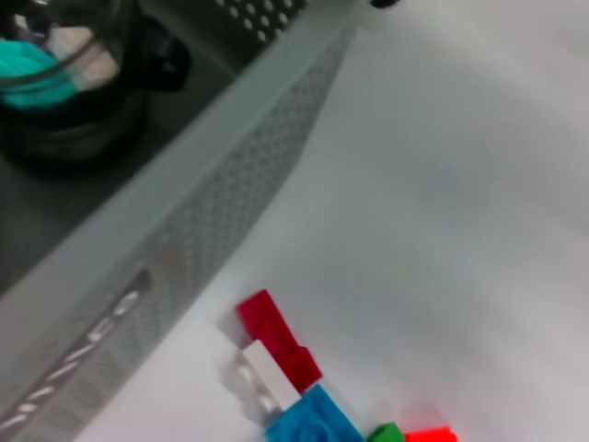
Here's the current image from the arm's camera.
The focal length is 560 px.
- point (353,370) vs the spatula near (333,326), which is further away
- No spatula visible
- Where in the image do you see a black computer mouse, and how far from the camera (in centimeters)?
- No black computer mouse in view
